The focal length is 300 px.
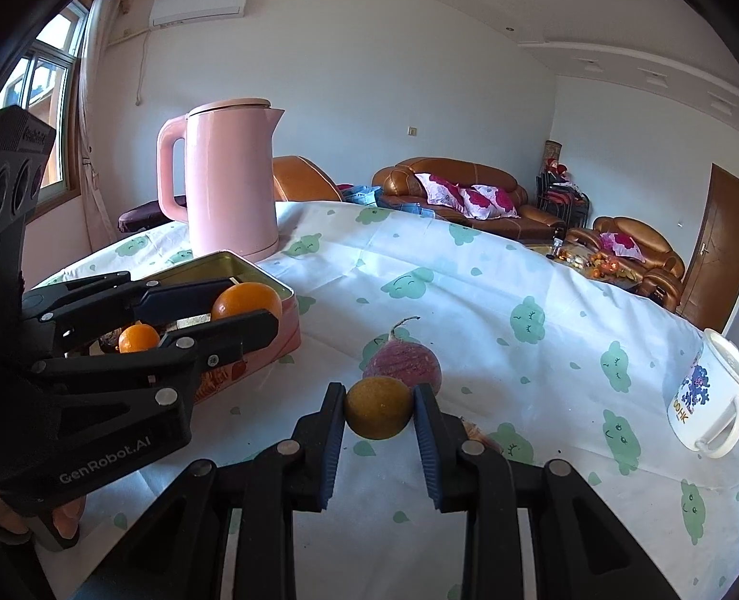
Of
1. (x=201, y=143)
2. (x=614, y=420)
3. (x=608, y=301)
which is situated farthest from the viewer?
(x=201, y=143)

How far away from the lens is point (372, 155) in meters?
2.551

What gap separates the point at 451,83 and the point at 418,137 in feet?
2.671

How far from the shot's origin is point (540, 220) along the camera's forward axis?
282.0 centimetres

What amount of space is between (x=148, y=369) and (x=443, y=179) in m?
2.678

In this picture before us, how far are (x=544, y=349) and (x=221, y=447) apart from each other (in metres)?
0.293

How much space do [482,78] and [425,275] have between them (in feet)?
11.865

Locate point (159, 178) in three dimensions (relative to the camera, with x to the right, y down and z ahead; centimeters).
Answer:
(-31.7, -18.8, 33.3)

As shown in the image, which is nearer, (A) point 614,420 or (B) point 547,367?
(A) point 614,420

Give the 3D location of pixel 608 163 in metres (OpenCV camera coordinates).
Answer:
(3.198, -1.927, 2.672)

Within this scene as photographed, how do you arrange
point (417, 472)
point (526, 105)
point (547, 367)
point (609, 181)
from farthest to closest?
point (526, 105) → point (609, 181) → point (547, 367) → point (417, 472)

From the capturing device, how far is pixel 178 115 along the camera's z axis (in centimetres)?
160.5

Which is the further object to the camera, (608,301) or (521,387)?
(608,301)

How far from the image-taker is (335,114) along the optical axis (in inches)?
86.91

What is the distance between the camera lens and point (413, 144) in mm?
2655

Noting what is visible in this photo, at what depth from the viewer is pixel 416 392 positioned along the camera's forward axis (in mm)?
110

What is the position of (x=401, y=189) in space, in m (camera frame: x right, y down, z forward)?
(0.268, -0.946, 2.378)

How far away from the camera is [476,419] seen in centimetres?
18.4

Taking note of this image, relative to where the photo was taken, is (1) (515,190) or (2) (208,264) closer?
(2) (208,264)

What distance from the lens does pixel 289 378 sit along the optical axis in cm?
21.0

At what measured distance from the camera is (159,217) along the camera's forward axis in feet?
4.909

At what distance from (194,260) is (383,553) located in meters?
0.310

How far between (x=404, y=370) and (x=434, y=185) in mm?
2454
